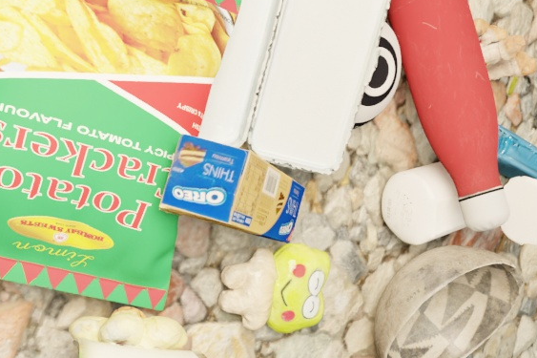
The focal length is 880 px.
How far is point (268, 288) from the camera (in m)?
0.81
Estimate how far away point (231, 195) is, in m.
0.67
